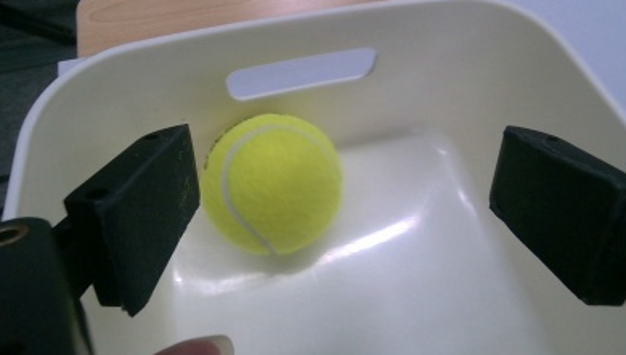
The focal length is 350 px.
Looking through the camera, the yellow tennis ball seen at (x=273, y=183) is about 14.2 cm away.
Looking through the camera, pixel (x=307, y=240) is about 16.2 cm away.
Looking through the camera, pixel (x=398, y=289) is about 18.2 cm away.
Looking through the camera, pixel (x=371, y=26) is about 14.7 cm away.
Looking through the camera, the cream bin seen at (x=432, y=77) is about 18.1 cm away.
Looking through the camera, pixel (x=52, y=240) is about 6.2 cm away.
